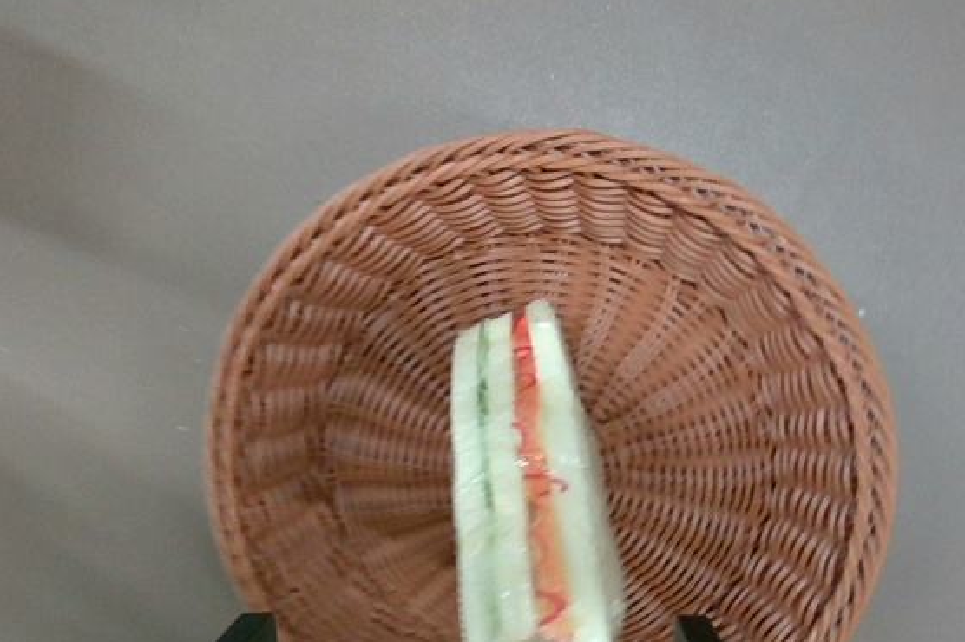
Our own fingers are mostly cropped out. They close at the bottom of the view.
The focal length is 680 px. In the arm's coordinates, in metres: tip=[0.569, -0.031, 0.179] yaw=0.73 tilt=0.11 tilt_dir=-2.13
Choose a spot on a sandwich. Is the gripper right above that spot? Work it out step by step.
Sandwich: pixel (526, 505)
Going straight down, the gripper lands at: (516, 517)
Gap right in the picture ~ 0.004 m
Gap up in the picture ~ 0.003 m
Picture right, in the arm's axes = (cos(yaw), sin(yaw)) = (cos(0.73), sin(0.73)) = (0.745, 0.667)
Picture up, in the arm's axes = (-sin(yaw), cos(yaw)) = (-0.667, 0.745)
Move = gap right * picture right + gap up * picture up = 0.004 * (0.745, 0.667) + 0.003 * (-0.667, 0.745) = (0.001, 0.005) m
Target = tip + move = (0.569, -0.031) + (0.001, 0.005) = (0.570, -0.026) m
Distance to move = sqrt(0.001**2 + 0.005**2) = 0.005 m
Lined up (within 0.02 m)? 0.005 < 0.02, so yes
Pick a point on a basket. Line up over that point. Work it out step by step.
Basket: pixel (752, 384)
Going straight down, the gripper lands at: (516, 517)
Gap right in the picture ~ 0.099 m
Gap up in the picture ~ 0.034 m
Picture right, in the arm's axes = (cos(yaw), sin(yaw)) = (cos(0.73), sin(0.73)) = (0.745, 0.667)
Picture up, in the arm's axes = (-sin(yaw), cos(yaw)) = (-0.667, 0.745)
Move = gap right * picture right + gap up * picture up = 0.099 * (0.745, 0.667) + 0.034 * (-0.667, 0.745) = (0.051, 0.091) m
Target = tip + move = (0.569, -0.031) + (0.051, 0.091) = (0.620, 0.060) m
Distance to move = sqrt(0.051**2 + 0.091**2) = 0.104 m
Lined up before moving (within 0.02 m)? 0.104 >= 0.02, so no
